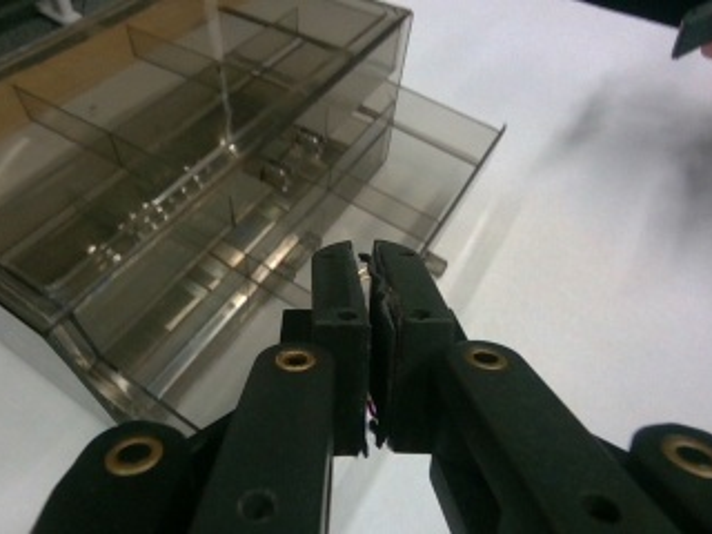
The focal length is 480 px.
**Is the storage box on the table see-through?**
Yes, it is see-through

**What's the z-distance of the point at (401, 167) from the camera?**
337 millimeters

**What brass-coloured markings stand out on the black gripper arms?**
Round brass-coloured rings

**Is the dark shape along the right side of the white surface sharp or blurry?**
Blurry

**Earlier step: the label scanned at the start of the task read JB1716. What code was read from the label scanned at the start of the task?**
The scanned label read JB1716.

